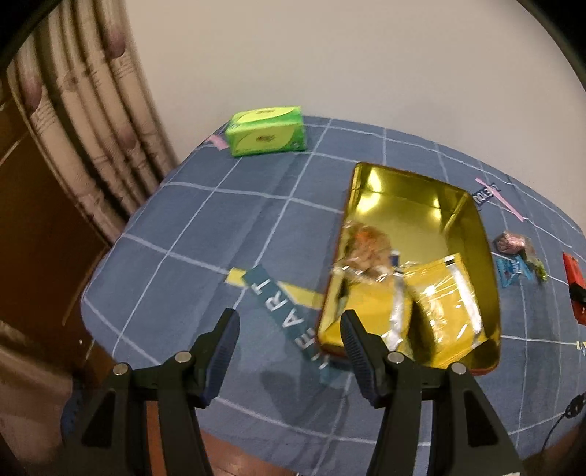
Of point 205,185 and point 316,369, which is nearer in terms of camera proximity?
point 316,369

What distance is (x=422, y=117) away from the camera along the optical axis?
364 mm

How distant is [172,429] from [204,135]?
758 millimetres

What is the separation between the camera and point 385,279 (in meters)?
0.17

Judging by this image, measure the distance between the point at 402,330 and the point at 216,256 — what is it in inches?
8.26

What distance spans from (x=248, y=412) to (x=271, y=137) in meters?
0.38

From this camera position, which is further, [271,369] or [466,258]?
[466,258]

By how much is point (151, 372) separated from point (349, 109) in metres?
0.55

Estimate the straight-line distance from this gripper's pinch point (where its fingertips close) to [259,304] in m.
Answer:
0.09

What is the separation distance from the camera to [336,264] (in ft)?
0.59

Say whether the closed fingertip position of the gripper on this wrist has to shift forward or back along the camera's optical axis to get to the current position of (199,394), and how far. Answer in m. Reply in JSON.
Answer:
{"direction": "back", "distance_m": 0.072}

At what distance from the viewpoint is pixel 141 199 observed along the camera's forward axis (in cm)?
67.4

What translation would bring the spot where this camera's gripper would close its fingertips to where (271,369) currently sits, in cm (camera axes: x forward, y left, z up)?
(5.0, 1.5, -6.9)

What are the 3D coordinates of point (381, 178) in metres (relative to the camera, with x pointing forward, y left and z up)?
(0.274, -0.124, 0.100)

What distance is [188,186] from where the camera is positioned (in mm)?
343

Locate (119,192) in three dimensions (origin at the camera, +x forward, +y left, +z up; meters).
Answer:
(0.572, 0.562, 0.200)

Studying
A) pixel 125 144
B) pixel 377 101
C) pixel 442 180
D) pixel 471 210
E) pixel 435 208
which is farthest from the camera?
pixel 125 144

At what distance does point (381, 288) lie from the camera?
0.575 ft

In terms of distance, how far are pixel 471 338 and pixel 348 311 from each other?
0.14 metres

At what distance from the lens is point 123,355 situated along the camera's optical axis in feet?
0.61

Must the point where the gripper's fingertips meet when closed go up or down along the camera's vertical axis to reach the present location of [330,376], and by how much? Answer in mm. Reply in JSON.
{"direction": "down", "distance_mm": 74}

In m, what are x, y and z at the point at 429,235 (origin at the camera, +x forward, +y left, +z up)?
(0.249, -0.182, 0.022)

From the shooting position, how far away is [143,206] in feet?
1.08

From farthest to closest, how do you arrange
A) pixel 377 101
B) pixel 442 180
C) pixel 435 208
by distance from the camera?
pixel 377 101 → pixel 442 180 → pixel 435 208

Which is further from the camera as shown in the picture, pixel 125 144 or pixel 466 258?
pixel 125 144

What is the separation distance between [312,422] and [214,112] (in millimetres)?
718

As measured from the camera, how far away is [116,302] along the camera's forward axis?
0.741 ft
